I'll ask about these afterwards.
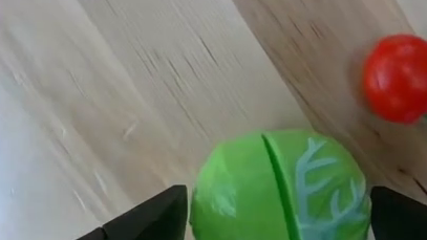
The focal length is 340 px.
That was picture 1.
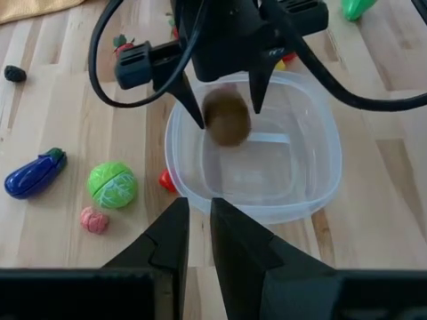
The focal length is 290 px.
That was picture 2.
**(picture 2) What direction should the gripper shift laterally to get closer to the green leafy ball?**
left

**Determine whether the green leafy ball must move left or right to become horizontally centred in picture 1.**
left

